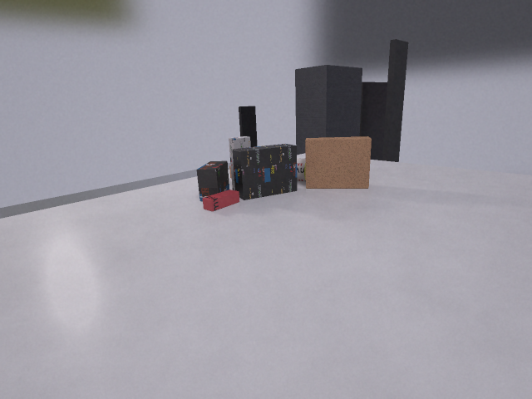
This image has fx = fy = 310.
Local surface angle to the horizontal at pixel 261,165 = 90°
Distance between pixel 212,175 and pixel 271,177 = 9.6 centimeters
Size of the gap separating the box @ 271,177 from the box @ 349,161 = 2.1 centimeters
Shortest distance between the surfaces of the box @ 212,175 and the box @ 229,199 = 1.1 centimeters
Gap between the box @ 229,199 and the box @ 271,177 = 1.0 centimeters
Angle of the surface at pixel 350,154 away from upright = 0°
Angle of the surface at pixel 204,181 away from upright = 0°
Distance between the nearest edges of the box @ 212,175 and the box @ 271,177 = 1.9 centimeters
